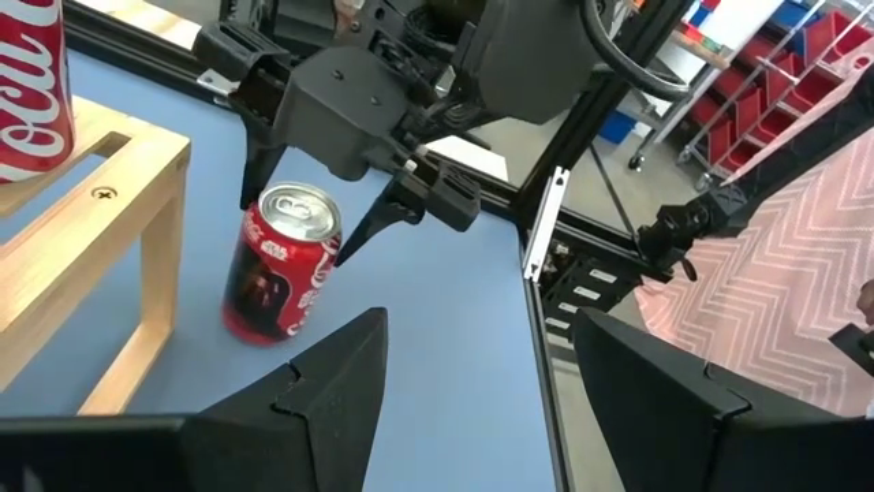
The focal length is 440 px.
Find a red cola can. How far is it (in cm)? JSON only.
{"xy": [37, 129], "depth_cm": 15.3}
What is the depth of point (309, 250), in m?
0.283
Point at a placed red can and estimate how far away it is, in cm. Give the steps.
Location: (290, 234)
Opposite edges: (235, 252), (327, 276)
Span in pixels = √((327 - 235)² + (276 - 252)²) = 95 px
True span ≈ 6.4 cm
Depth = focal length · true span / span in pixels = 440 · 6.4 / 95 = 29.6 cm
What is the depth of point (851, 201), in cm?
174.8
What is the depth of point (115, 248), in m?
0.182
